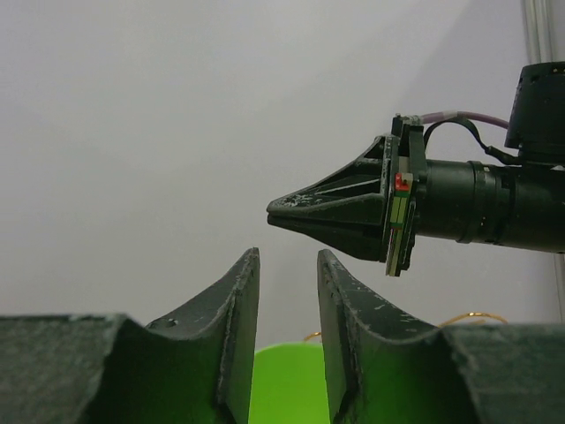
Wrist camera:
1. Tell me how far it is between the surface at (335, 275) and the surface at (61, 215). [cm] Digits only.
48
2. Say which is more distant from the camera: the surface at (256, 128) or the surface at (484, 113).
surface at (484, 113)
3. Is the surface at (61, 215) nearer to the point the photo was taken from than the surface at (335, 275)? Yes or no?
no
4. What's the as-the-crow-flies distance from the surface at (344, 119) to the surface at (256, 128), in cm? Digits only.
16
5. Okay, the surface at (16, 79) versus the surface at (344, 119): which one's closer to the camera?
surface at (16, 79)
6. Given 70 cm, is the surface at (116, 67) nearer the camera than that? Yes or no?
yes
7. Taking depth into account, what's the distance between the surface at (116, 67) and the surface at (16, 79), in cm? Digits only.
12
